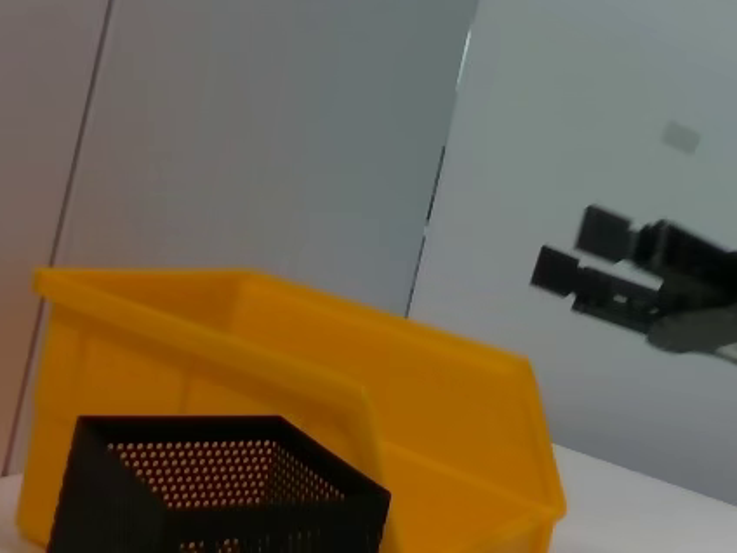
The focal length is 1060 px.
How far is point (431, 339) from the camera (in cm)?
52.4
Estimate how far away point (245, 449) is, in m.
0.358
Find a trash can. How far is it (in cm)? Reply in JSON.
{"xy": [318, 399], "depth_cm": 38.6}
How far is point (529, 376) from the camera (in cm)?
50.0
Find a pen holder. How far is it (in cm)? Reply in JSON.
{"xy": [214, 484], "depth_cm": 35.0}
